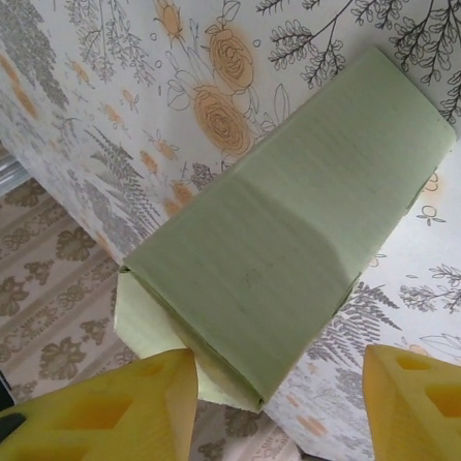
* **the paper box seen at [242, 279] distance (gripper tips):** 24 mm.
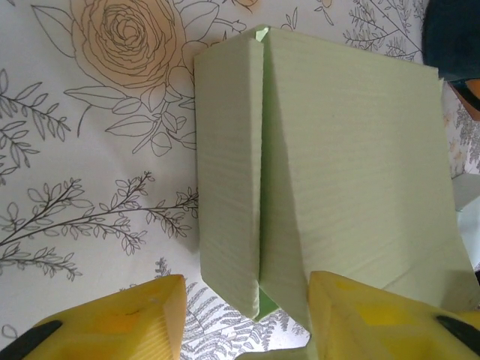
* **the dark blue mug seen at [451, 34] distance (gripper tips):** 248 mm.
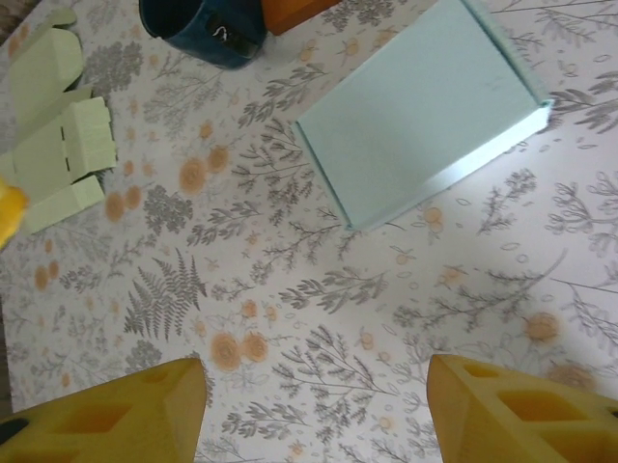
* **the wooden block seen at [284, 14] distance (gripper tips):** 346 mm.
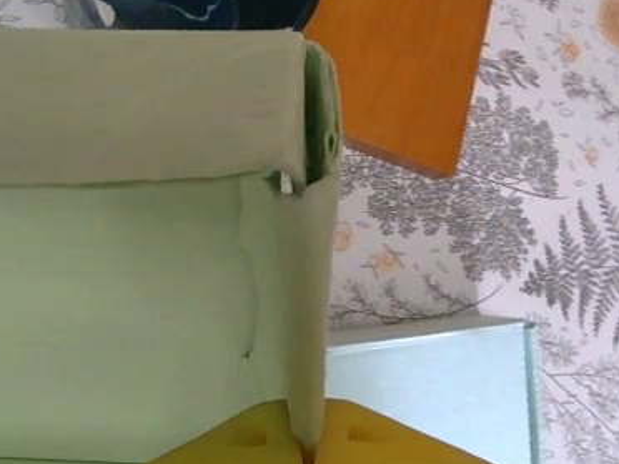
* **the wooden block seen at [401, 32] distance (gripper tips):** 268 mm.
